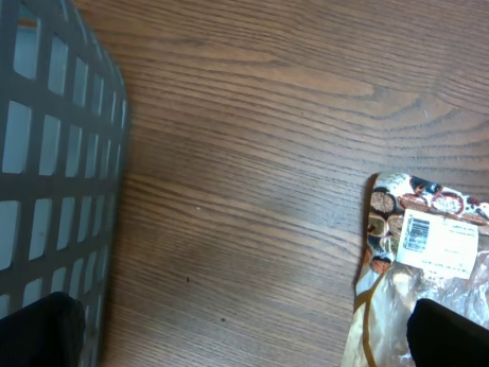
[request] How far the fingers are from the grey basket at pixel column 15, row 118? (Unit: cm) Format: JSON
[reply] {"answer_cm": 11.3}
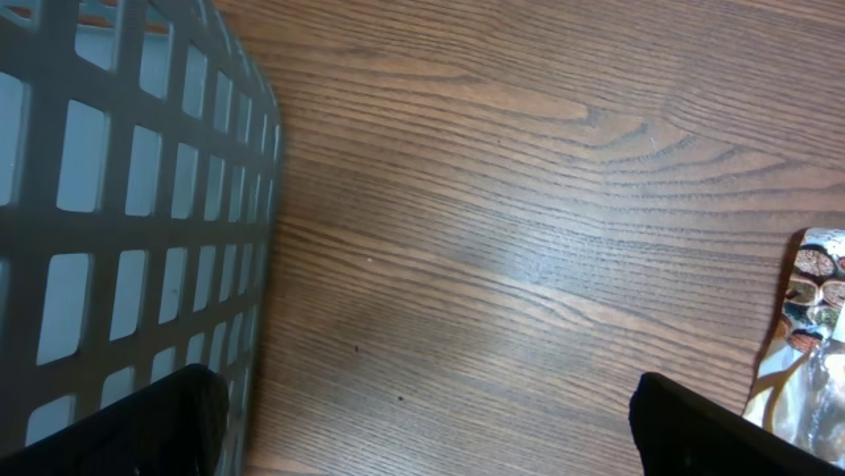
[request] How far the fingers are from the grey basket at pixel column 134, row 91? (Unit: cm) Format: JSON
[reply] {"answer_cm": 11.5}
